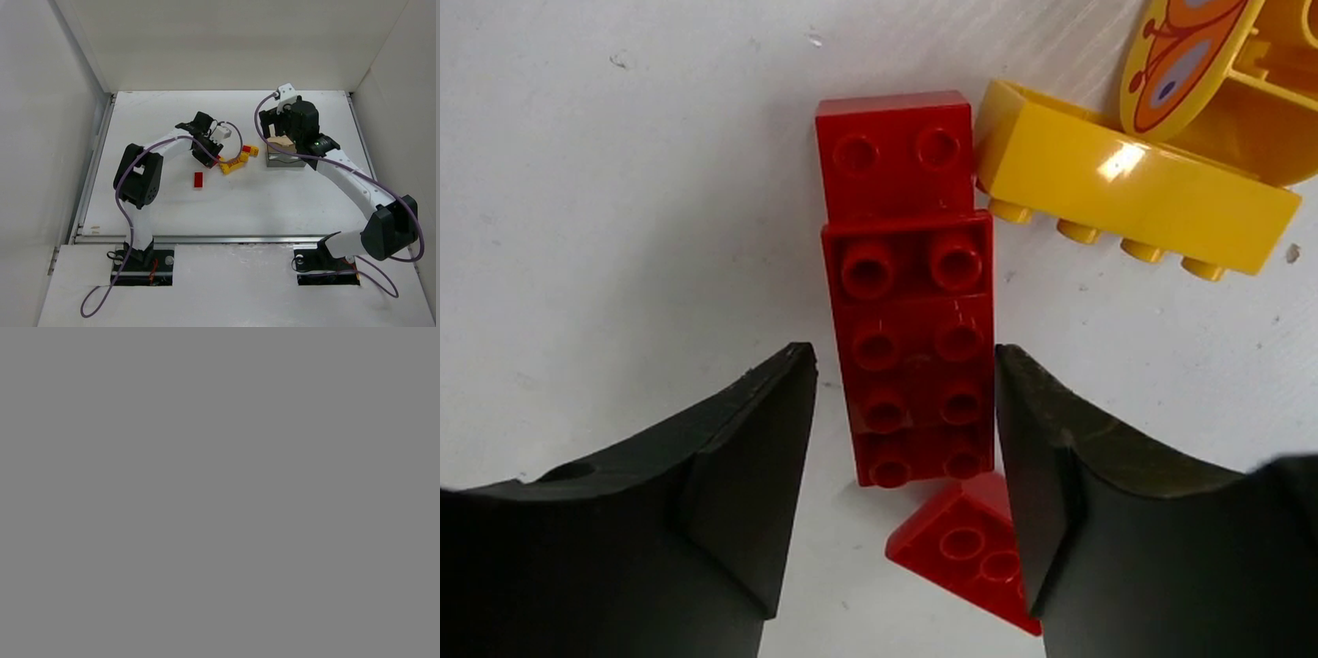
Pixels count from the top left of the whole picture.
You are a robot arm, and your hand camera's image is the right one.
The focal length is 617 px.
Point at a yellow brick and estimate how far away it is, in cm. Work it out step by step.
Position in the image: (1131, 204)
Edges: (977, 140), (1277, 244)
Size in pixels = √((1277 - 977)² + (244 - 140)²) = 318 px
True size ≈ 6.7 cm
Depth = focal length × true size / size in pixels = 617 × 6.7 / 318 = 13.0 cm
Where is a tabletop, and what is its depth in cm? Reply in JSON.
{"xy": [607, 140], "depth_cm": 13.6}
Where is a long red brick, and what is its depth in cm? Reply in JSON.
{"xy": [911, 330], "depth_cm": 12.7}
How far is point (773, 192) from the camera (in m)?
0.145
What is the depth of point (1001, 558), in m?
0.176
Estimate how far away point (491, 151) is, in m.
0.134
